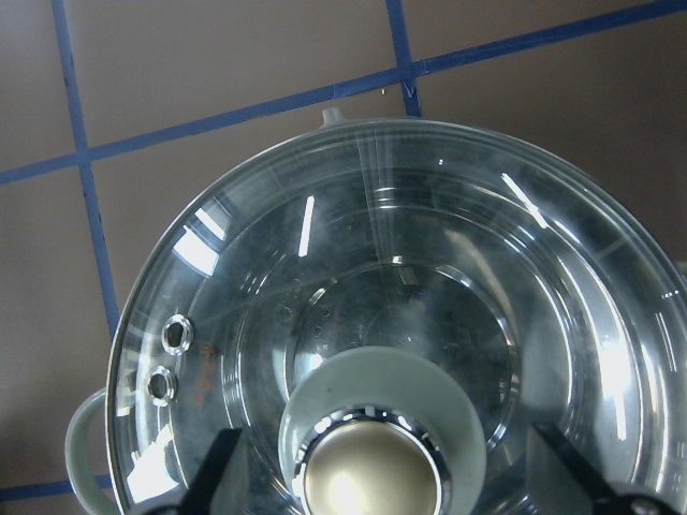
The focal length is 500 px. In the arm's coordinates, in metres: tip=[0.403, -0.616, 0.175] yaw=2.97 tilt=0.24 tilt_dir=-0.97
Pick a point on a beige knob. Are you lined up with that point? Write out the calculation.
Beige knob: at (368, 469)
Where the gripper would land: (383, 440)
Error right in the picture ≈ -0.002 m
Error up in the picture ≈ -0.001 m
Picture right, in the arm's axes = (cos(yaw), sin(yaw)) = (cos(2.97), sin(2.97)) = (-0.985, 0.171)
Picture up, in the arm's axes = (-sin(yaw), cos(yaw)) = (-0.171, -0.985)
Move = error right · picture right + error up · picture up = -0.002 · (-0.985, 0.171) + (-0.001) · (-0.171, -0.985) = (0.002, 0.001) m
Goal = tip + move = (0.403, -0.616) + (0.002, 0.001) = (0.405, -0.615) m
Length of the move = √(0.002² + 0.001²) = 0.002 m
Lined up (within 0.02 m)? 0.002 < 0.02, so yes
